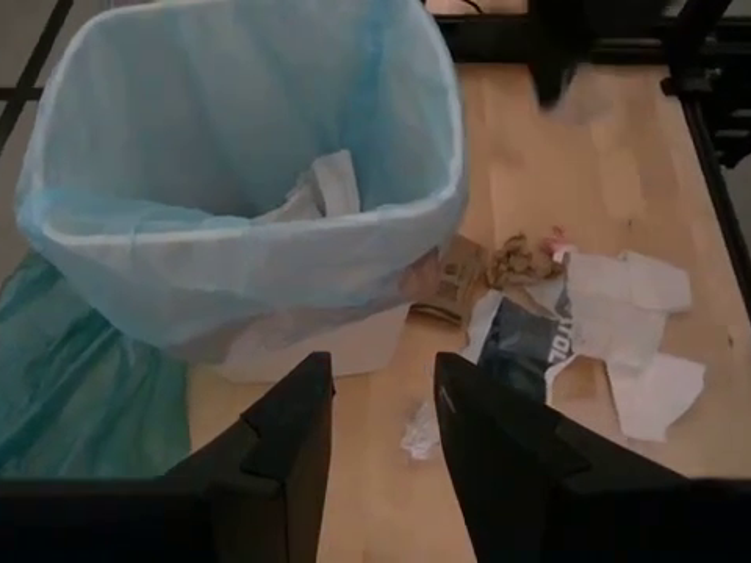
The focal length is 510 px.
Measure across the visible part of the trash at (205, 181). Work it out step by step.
Physical span ≈ 21.8 cm
Endpoints: (21, 181), (463, 181)
Apparent span = 463 − 21 = 442 px
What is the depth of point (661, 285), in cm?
51.1
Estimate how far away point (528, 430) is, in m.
0.070
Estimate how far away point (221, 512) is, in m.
0.036
